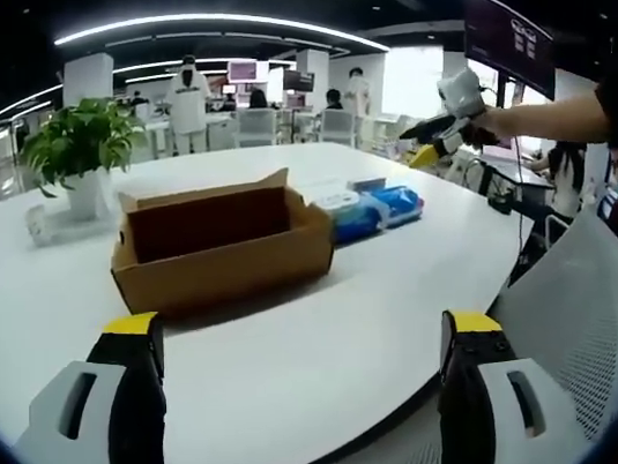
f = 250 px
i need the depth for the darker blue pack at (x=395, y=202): ~0.50 meters.
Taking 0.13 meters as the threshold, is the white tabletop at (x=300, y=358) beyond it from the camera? Yes.
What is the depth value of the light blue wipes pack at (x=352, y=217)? ~0.44 meters.
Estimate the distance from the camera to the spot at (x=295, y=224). ~0.44 meters.
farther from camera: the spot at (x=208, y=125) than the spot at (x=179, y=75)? Yes.
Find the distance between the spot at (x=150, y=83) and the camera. ~4.55 meters.
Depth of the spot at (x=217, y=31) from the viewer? ~3.73 meters.
